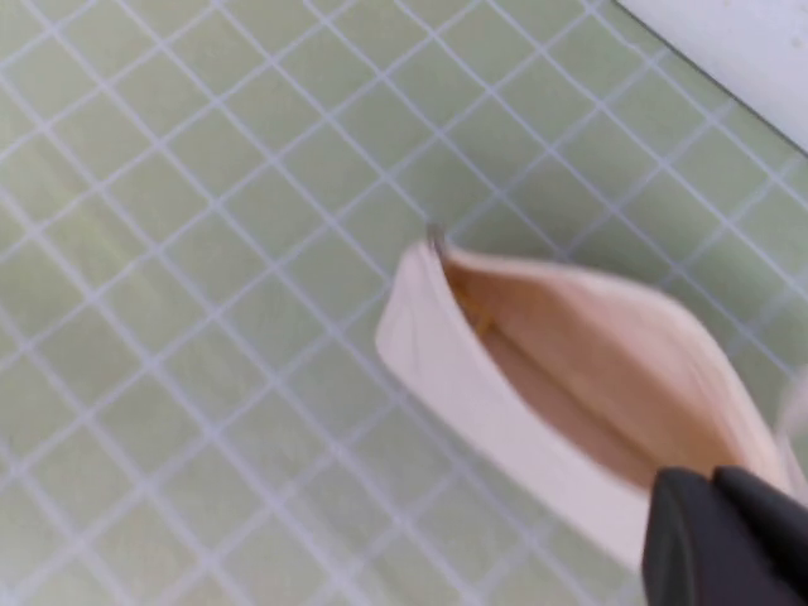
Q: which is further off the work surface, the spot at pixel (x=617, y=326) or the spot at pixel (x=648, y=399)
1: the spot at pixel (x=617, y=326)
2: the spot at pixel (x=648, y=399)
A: 1
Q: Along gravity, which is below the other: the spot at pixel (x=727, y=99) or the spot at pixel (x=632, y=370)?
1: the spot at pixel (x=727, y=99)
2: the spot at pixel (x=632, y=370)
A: 1
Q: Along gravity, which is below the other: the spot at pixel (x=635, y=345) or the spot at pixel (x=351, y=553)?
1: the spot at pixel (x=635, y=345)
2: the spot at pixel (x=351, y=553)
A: 2
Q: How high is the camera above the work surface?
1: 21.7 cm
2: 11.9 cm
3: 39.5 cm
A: 3
